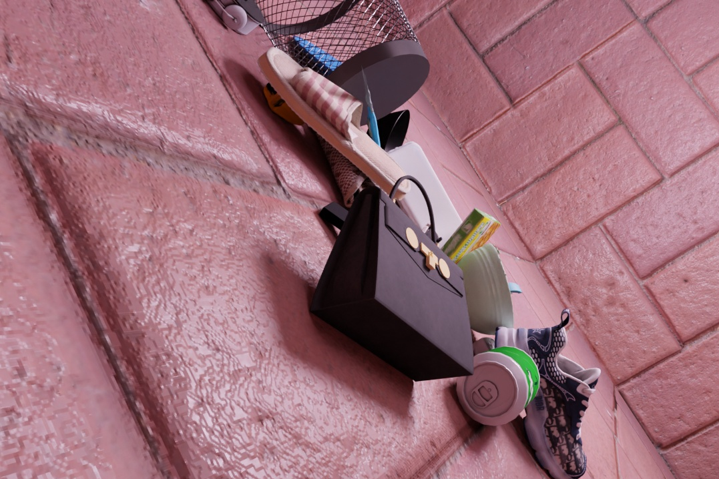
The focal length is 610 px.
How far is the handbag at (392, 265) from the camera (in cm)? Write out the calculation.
Opposite edges: (410, 175), (410, 378)
True span across the line of sight ≈ 21.1 cm
Span in the image = 378 − 175 = 203 px
Depth = focal length × true span / span in the image = 610 × 21.1 / 203 = 63.4 cm
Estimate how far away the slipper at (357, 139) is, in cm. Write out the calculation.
Opposite edges: (264, 53), (403, 174)
True span across the line of sight ≈ 24.5 cm
Span in the image = √((403 − 264)² + (174 − 53)²) = 184 px
Depth = focal length × true span / span in the image = 610 × 24.5 / 184 = 81.2 cm
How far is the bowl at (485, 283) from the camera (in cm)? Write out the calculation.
Opposite edges: (477, 248), (494, 333)
True span across the line of sight ≈ 13.8 cm
Span in the image = √((494 − 477)² + (333 − 248)²) = 87 px
Depth = focal length × true span / span in the image = 610 × 13.8 / 87 = 96.8 cm
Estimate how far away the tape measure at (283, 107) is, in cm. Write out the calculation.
Opposite edges: (265, 84), (301, 125)
True span across the line of sight ≈ 7.3 cm
Span in the image = √((301 − 265)² + (125 − 84)²) = 55 px
Depth = focal length × true span / span in the image = 610 × 7.3 / 55 = 81.0 cm
